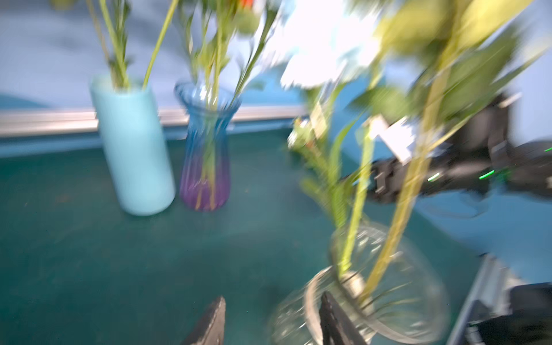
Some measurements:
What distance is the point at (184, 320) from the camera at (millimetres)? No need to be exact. 277 millimeters, roughly.
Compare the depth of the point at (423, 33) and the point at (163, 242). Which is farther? That would be the point at (163, 242).
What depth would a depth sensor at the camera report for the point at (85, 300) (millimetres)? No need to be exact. The point at (85, 300) sits about 263 millimeters away.
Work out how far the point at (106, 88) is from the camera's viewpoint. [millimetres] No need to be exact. 241 millimeters or so.
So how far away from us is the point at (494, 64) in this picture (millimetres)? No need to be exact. Its depth is about 124 millimeters.
